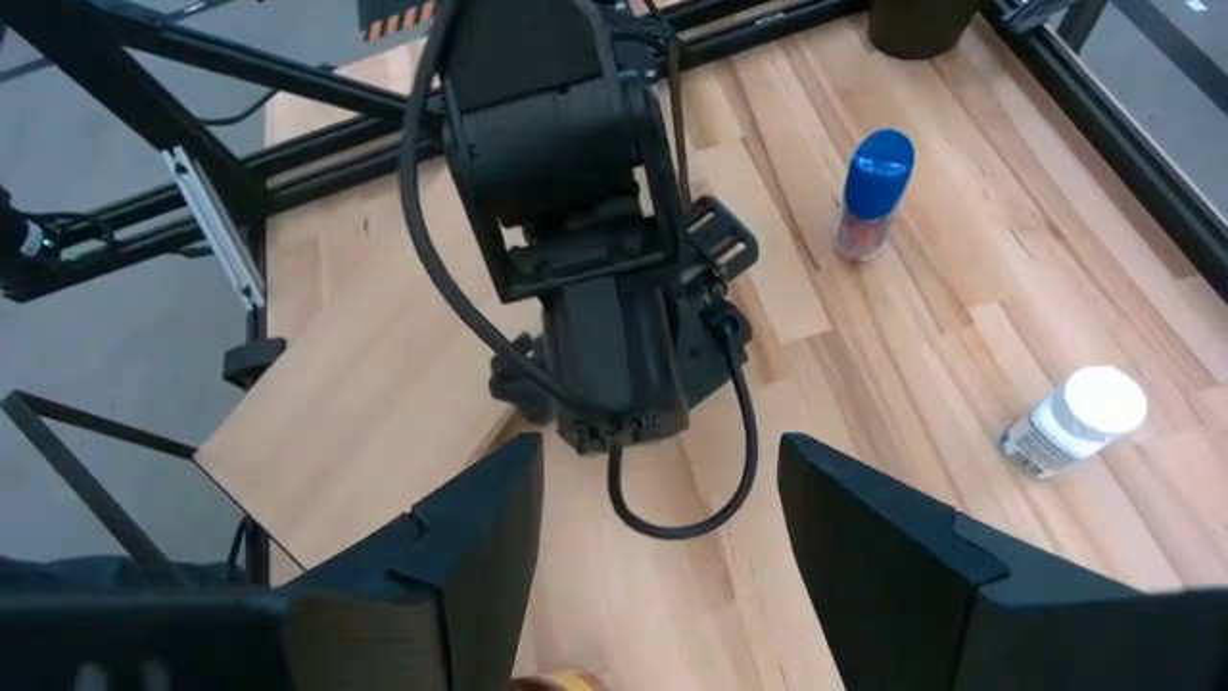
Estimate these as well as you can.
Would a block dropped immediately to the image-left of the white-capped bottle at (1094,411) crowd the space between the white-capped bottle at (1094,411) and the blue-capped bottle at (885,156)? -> yes
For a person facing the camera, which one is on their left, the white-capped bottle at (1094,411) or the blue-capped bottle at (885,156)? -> the white-capped bottle
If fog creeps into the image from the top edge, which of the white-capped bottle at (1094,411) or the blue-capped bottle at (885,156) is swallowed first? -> the blue-capped bottle
